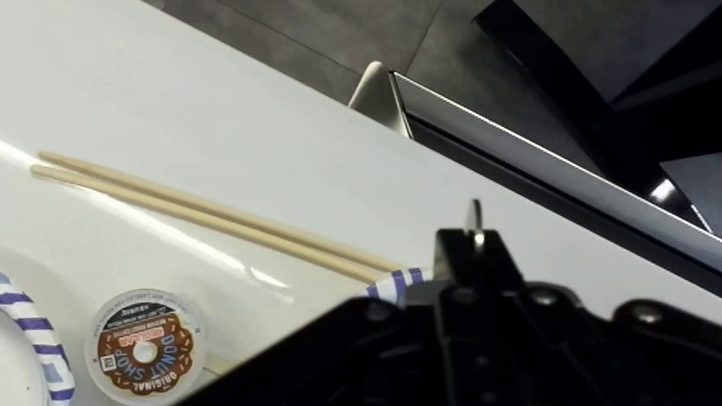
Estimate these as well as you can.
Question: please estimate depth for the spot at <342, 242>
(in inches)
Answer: Approximately 12.4in.

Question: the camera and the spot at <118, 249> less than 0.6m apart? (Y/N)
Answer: Y

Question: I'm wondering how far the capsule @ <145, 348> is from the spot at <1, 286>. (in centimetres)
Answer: Roughly 7.0cm in a straight line.

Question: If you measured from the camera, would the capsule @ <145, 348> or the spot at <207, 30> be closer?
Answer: The capsule @ <145, 348>, by the look of it.

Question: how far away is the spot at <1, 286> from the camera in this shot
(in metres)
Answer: Approximately 0.266m.

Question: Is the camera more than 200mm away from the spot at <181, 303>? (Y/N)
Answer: Y

